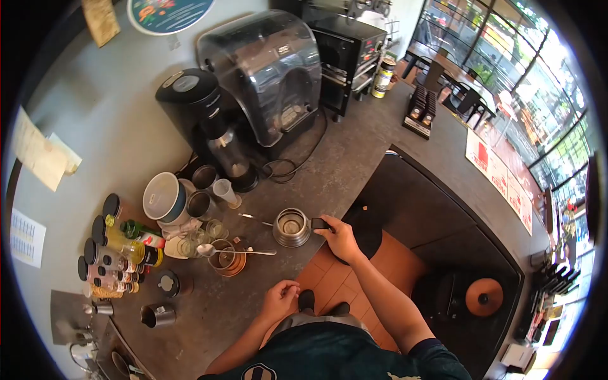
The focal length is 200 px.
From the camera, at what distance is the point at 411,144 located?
2.366ft

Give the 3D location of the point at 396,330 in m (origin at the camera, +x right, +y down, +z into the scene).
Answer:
(0.193, 0.277, 0.302)

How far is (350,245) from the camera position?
450 millimetres

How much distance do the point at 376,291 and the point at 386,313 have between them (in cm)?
5.7

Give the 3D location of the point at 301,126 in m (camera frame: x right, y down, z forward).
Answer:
(-0.008, -0.272, 0.705)

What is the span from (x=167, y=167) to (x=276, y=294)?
52.2 cm

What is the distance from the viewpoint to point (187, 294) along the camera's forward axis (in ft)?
1.610

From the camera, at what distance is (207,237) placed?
0.512m

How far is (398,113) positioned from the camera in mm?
784

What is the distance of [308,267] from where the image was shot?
4.303 ft

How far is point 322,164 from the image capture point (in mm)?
682

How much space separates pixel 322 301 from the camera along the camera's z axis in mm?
1223

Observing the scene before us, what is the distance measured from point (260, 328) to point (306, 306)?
0.962m

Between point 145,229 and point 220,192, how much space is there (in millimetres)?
333

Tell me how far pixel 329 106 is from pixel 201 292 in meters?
0.846

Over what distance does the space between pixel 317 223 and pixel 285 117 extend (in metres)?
0.352

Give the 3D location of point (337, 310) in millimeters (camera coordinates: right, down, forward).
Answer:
(239, 796, 1197)

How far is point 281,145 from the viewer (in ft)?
2.219
